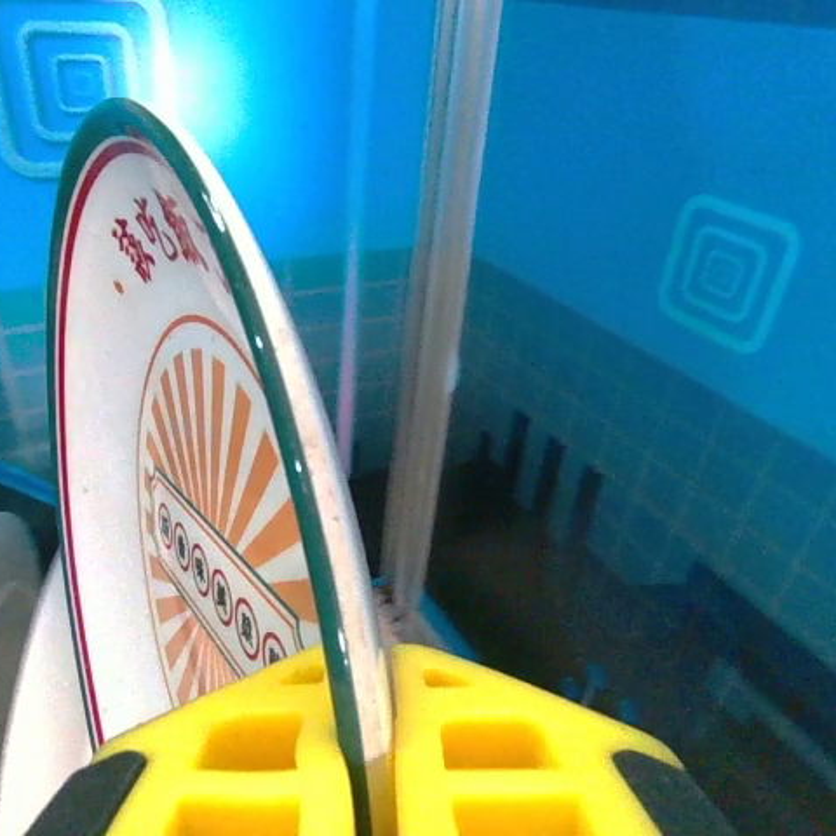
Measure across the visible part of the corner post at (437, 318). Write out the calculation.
Actual span ≈ 5.2 cm
Edges: (407, 315), (462, 321)
Span in the image = sqrt((462 - 407)^2 + (321 - 315)^2) = 55 px
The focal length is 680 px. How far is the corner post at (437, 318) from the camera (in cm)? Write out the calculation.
Depth = focal length * actual span / span in the image = 680 * 5.2 / 55 = 64.3 cm
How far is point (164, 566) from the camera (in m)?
0.194
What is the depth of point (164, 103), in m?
0.464
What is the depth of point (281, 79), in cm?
48.8
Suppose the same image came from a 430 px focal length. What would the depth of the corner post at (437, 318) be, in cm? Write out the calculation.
Depth = focal length * actual span / span in the image = 430 * 5.2 / 55 = 40.7 cm
